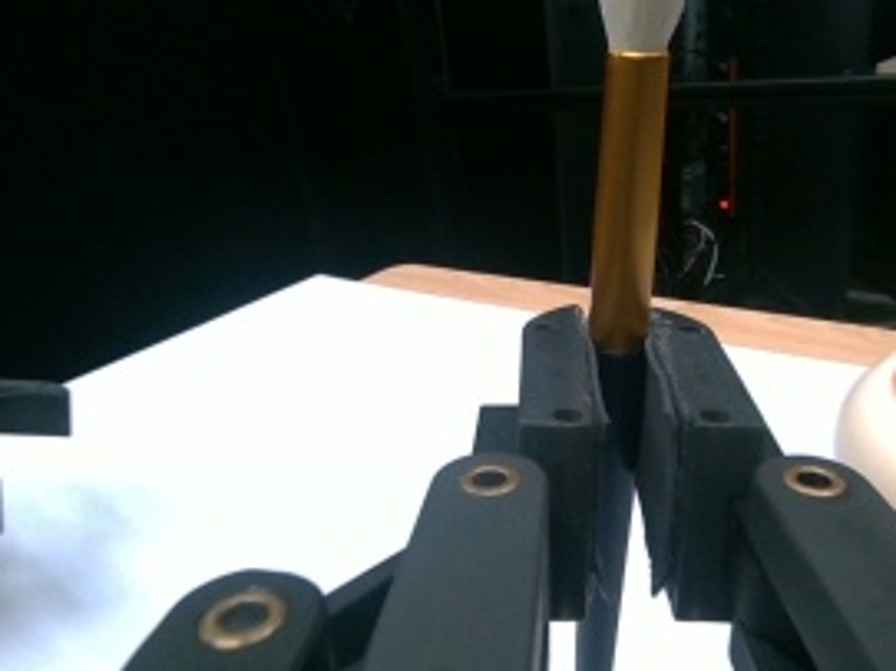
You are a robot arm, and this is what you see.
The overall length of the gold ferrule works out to 3.9 centimeters.
